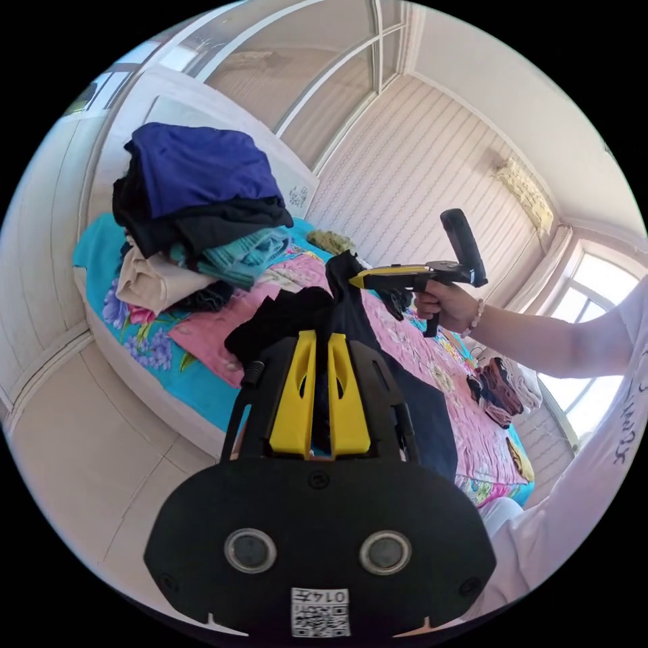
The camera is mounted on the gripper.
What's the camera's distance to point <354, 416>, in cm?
7.1 cm
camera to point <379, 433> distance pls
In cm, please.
6.3 cm
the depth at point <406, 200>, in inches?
67.0 in
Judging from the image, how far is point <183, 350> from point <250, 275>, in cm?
17.3 cm
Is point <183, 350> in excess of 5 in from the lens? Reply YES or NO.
YES
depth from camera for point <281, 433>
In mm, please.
64 mm
